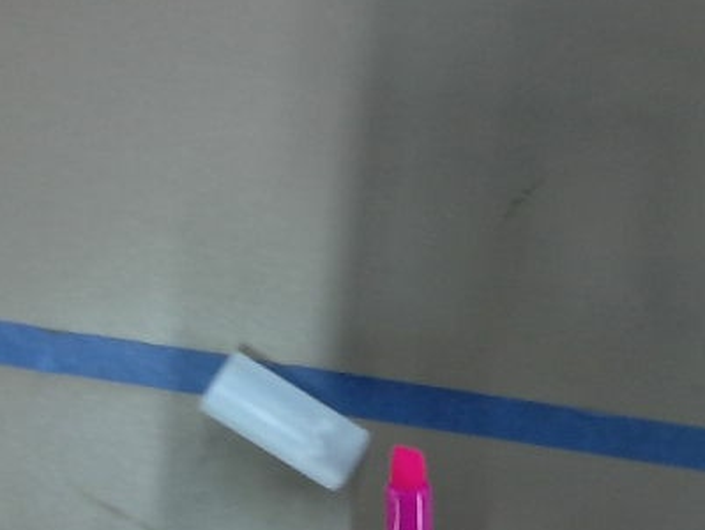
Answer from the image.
depth of pixel (218,119): 19.1cm
Euclidean distance pixel (516,516) to pixel (218,119): 11.8cm
range to pixel (128,396): 19.0cm
depth to pixel (516,516): 19.5cm
sensor-to-pixel (557,520) distance: 19.6cm
point-to-point distance pixel (557,520)–pixel (128,396): 10.7cm
